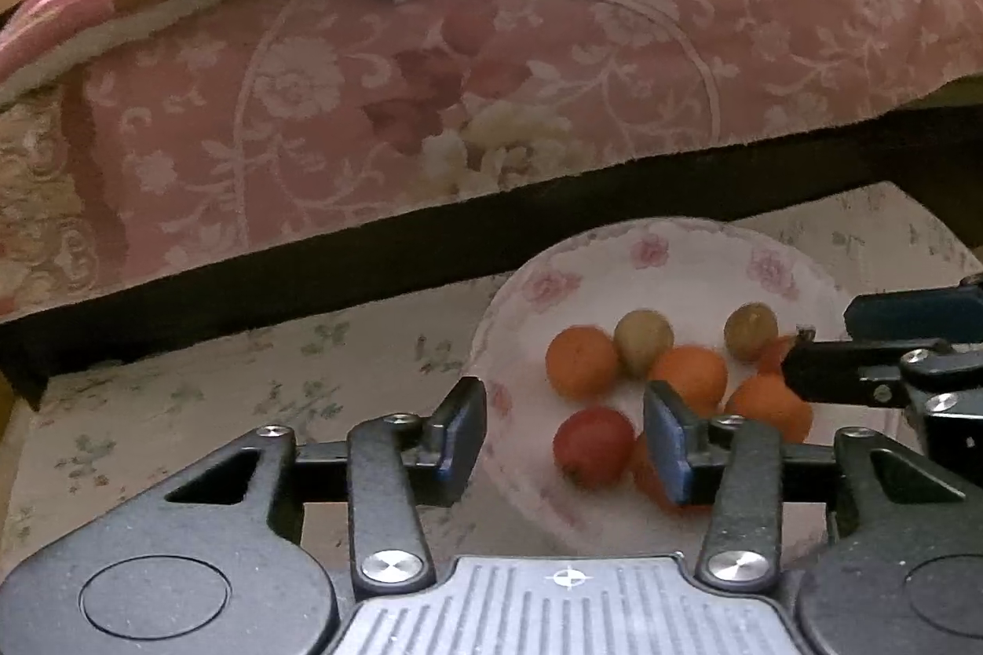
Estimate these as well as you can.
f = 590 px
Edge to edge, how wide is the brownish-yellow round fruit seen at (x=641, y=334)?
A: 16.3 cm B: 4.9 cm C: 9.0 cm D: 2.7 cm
D
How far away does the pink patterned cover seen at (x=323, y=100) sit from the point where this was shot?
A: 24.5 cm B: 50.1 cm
A
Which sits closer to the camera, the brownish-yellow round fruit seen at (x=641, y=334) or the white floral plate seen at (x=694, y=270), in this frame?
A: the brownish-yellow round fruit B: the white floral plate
A
